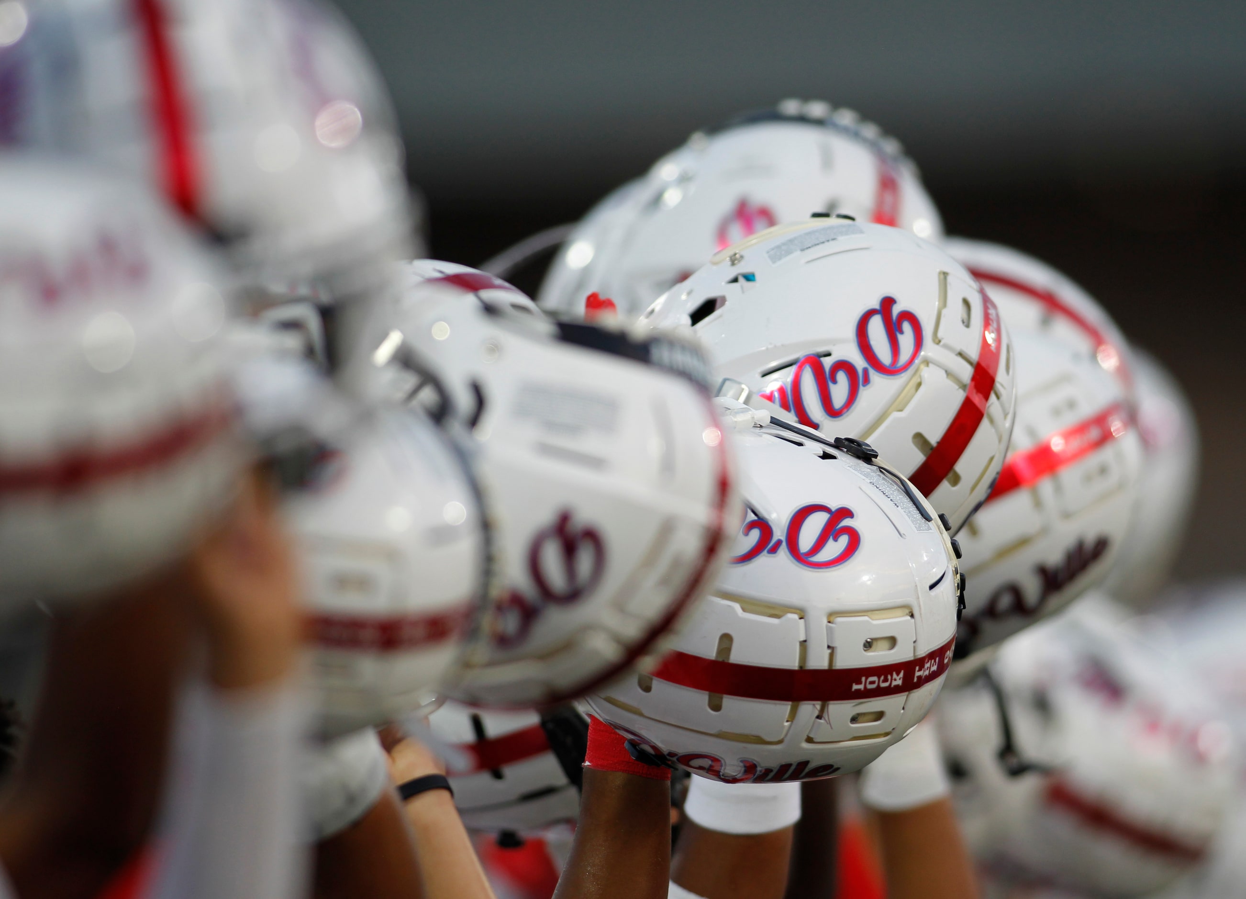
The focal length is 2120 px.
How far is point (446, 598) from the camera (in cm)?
113.8
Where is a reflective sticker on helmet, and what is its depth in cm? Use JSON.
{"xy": [803, 679], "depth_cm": 137.6}
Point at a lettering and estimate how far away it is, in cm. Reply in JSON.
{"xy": [551, 578], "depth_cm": 119.6}
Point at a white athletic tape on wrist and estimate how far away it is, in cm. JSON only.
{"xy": [743, 805], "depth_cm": 159.8}
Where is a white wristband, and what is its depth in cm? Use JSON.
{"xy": [341, 781], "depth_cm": 131.6}
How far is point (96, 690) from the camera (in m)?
1.133
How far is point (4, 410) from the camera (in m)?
0.969
